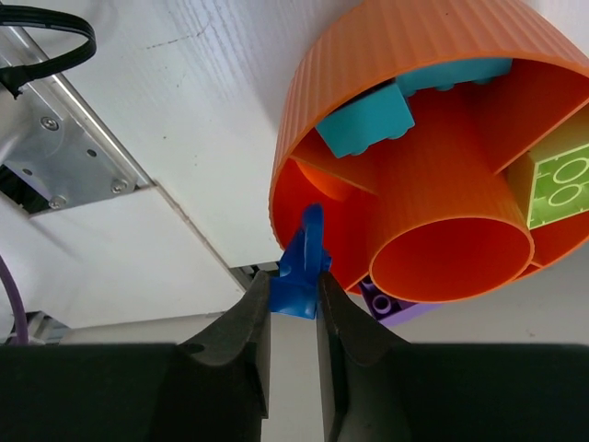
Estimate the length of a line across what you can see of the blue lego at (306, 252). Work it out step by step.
Actual size ≈ 4.4 cm
Edges: (288, 314), (320, 205)
Size in the image = √((320 − 288)² + (314 − 205)²) = 114 px
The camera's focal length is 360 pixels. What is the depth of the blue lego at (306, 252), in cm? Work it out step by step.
Depth = focal length × actual size / size in the image = 360 × 4.4 / 114 = 13.9 cm
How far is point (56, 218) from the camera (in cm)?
30.9
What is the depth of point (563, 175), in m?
0.140
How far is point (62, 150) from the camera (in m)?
0.221
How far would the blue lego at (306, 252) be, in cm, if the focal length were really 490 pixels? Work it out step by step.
Depth = focal length × actual size / size in the image = 490 × 4.4 / 114 = 18.9 cm
